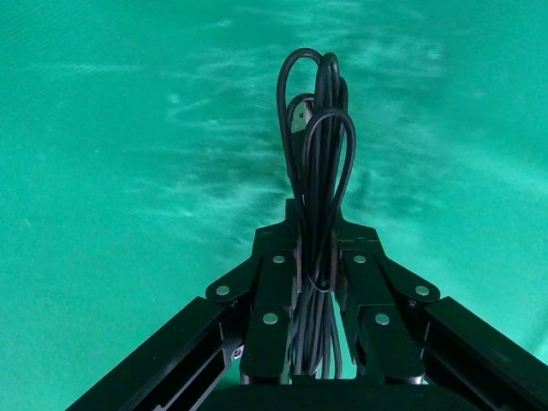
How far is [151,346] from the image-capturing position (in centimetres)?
8.3

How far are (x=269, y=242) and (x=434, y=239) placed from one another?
107 millimetres

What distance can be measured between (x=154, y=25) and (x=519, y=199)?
0.619 ft

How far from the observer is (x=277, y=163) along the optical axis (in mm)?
169

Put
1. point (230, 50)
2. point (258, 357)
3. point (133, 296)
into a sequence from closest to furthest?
1. point (258, 357)
2. point (230, 50)
3. point (133, 296)

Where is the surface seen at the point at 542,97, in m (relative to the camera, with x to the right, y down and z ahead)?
(0.126, -0.051, 0.168)

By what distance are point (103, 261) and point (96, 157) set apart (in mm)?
50

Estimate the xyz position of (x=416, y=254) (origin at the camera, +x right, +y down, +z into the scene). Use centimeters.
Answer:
(7.5, 2.6, 19.2)

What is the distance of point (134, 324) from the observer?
0.630 ft

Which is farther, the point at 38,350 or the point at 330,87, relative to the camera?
the point at 38,350

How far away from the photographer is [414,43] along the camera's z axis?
156mm

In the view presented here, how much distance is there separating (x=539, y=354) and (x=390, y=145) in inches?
6.88

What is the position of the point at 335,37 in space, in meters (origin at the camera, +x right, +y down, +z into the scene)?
(0.025, -0.069, 0.153)

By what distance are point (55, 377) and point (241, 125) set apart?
0.165 m

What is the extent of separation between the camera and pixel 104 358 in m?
0.198

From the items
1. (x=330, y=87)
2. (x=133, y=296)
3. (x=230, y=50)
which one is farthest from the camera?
(x=133, y=296)

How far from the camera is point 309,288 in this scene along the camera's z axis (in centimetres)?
13.8

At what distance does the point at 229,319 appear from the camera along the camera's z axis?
97 mm

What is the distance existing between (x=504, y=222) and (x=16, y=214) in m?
0.235

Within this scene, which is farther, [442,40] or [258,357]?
[442,40]

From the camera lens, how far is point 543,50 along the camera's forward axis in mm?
161

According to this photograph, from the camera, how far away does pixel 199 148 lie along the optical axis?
6.46 inches
